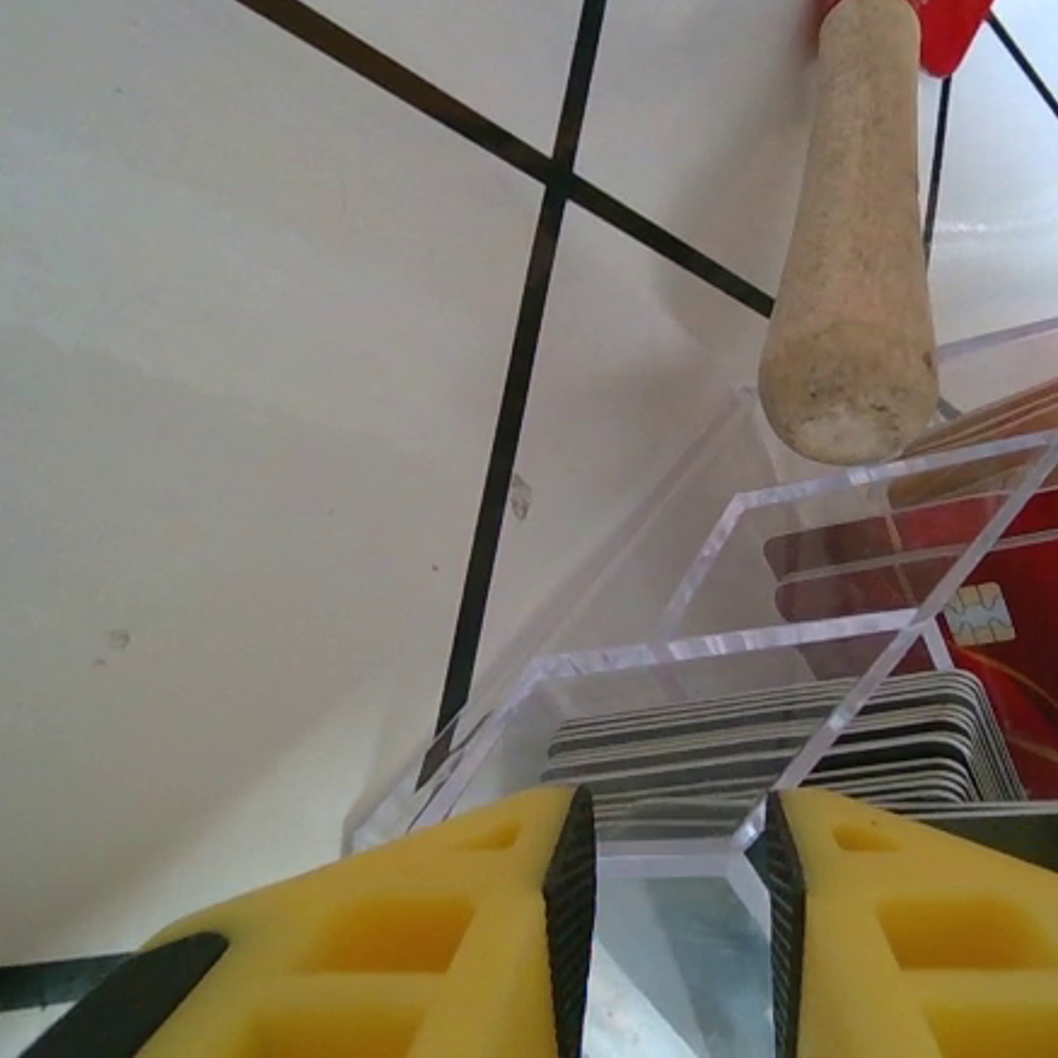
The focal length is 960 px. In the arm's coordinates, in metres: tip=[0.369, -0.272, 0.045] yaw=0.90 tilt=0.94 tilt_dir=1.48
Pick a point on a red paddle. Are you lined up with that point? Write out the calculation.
Red paddle: at (849, 213)
Going straight down, the gripper lands at: (671, 830)
Gap right in the image ≈ 0.042 m
Gap up in the image ≈ 0.070 m
Image right, in the arm's axes = (cos(yaw), sin(yaw)) = (cos(0.90), sin(0.90)) = (0.622, 0.783)
Image up, in the arm's axes = (-sin(yaw), cos(yaw)) = (-0.783, 0.622)
Move = gap right × image right + gap up × image up = 0.042 × (0.622, 0.783) + 0.070 × (-0.783, 0.622) = (-0.029, 0.076) m
New position = tip + move = (0.369, -0.272) + (-0.029, 0.076) = (0.340, -0.196) m
Distance to move = √((-0.029)² + 0.076²) = 0.081 m
Lined up (within 0.02 m)? 0.081 ≥ 0.02, so no
